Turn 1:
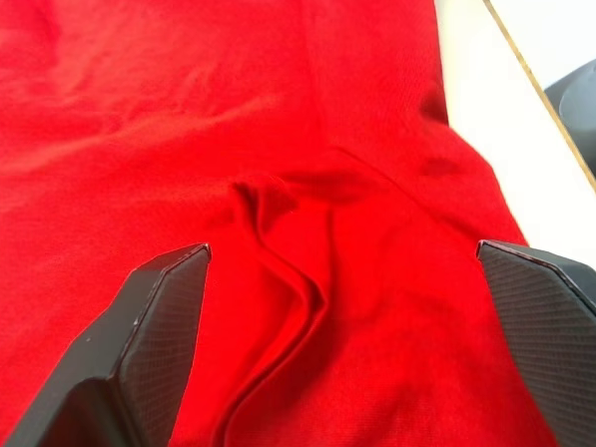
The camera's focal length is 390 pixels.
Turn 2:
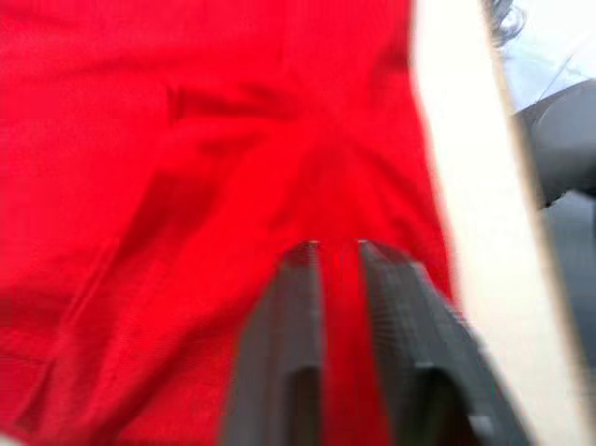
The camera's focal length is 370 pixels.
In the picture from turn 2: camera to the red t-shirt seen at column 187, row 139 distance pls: about 5.2 inches
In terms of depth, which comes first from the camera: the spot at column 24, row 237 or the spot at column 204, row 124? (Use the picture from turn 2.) the spot at column 24, row 237
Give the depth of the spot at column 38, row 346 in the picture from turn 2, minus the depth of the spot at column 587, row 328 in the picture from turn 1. 1.4 inches
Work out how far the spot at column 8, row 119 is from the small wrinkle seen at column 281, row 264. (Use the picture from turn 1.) about 6.6 inches
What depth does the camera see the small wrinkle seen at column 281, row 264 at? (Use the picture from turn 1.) about 4.7 inches
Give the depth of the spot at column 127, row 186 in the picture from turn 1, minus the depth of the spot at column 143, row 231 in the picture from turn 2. 1.9 inches
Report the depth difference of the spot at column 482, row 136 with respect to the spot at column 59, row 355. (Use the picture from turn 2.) about 1.9 inches
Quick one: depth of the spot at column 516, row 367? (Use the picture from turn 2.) about 4.2 inches
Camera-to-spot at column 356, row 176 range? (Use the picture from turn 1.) about 5.3 inches
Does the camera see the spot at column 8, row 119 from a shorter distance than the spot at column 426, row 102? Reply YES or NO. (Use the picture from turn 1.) NO
